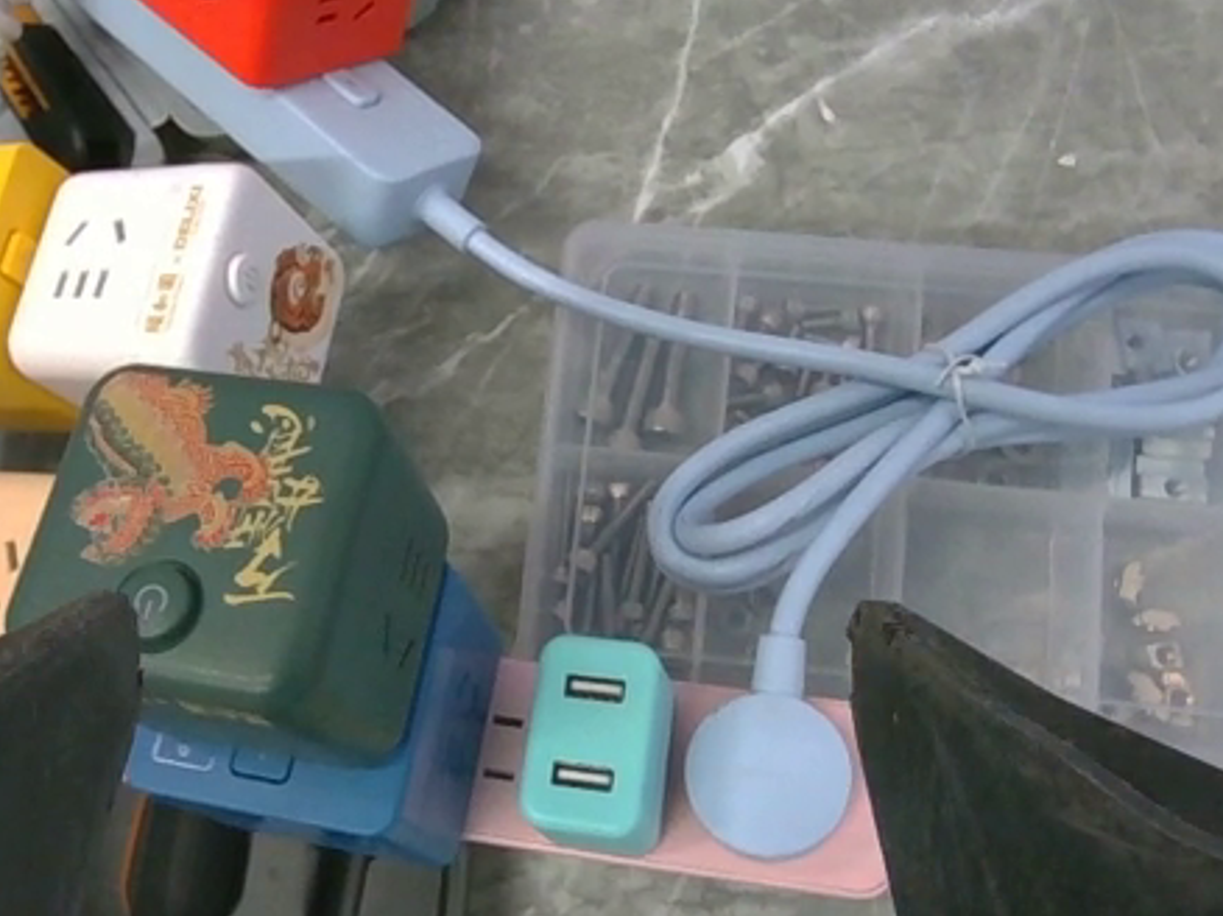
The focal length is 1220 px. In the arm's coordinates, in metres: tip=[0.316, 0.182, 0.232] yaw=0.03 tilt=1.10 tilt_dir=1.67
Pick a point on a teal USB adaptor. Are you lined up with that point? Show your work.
Teal USB adaptor: at (604, 691)
Spot straight below the gripper: (574, 671)
Error right in the image: about 0.006 m
Error up in the image: about -0.004 m
Image right, in the arm's axes = (cos(yaw), sin(yaw)) = (cos(0.03), sin(0.03)) = (1.000, 0.030)
Image up, in the arm's axes = (-sin(yaw), cos(yaw)) = (-0.030, 1.000)
Move = error right * image right + error up * image up = 0.006 * (1.000, 0.030) + (-0.004) * (-0.030, 1.000) = (0.006, -0.004) m
Goal = tip + move = (0.316, 0.182) + (0.006, -0.004) = (0.322, 0.178) m
Distance to move = sqrt(0.006^2 + (-0.004)^2) = 0.007 m
Lined up (within 0.02 m)? 0.007 < 0.02, so yes
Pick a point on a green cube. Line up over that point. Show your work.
Green cube: at (244, 509)
Spot straight below the gripper: (574, 671)
Error right in the image: about -0.049 m
Error up in the image: about 0.023 m
Image right, in the arm's axes = (cos(yaw), sin(yaw)) = (cos(0.03), sin(0.03)) = (1.000, 0.030)
Image up, in the arm's axes = (-sin(yaw), cos(yaw)) = (-0.030, 1.000)
Move = error right * image right + error up * image up = -0.049 * (1.000, 0.030) + 0.023 * (-0.030, 1.000) = (-0.050, 0.022) m
Goal = tip + move = (0.316, 0.182) + (-0.050, 0.022) = (0.266, 0.204) m
Distance to move = sqrt((-0.050)^2 + 0.022^2) = 0.055 m
Lined up to begin with (within 0.02 m)? 0.055 >= 0.02, so no
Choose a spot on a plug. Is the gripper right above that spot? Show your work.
Plug: at (185, 277)
Spot straight below the gripper: (574, 671)
Error right in the image: about -0.089 m
Error up in the image: about 0.090 m
Image right, in the arm's axes = (cos(yaw), sin(yaw)) = (cos(0.03), sin(0.03)) = (1.000, 0.030)
Image up, in the arm's axes = (-sin(yaw), cos(yaw)) = (-0.030, 1.000)
Move = error right * image right + error up * image up = -0.089 * (1.000, 0.030) + 0.090 * (-0.030, 1.000) = (-0.092, 0.087) m
Goal = tip + move = (0.316, 0.182) + (-0.092, 0.087) = (0.224, 0.269) m
Distance to move = sqrt((-0.092)^2 + 0.087^2) = 0.127 m
Lined up (within 0.02 m)? 0.127 >= 0.02, so no
